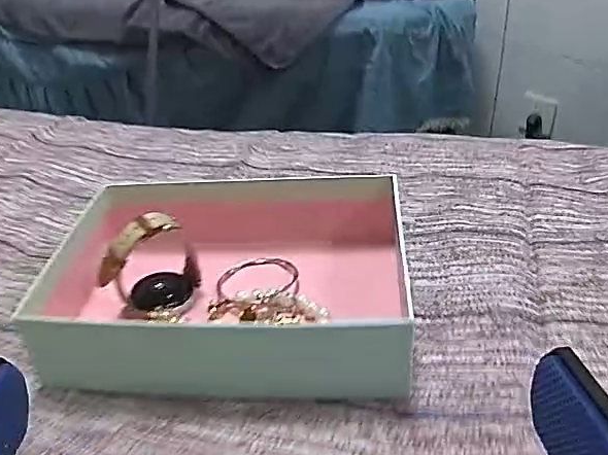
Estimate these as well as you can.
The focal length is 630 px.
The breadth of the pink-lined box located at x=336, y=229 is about 21.8 cm.
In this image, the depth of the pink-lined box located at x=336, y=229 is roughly 41.8 cm.
